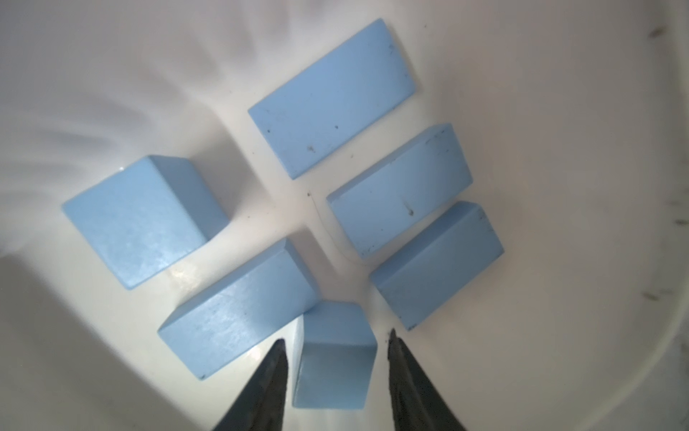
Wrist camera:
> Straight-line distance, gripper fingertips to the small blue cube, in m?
0.007 m.
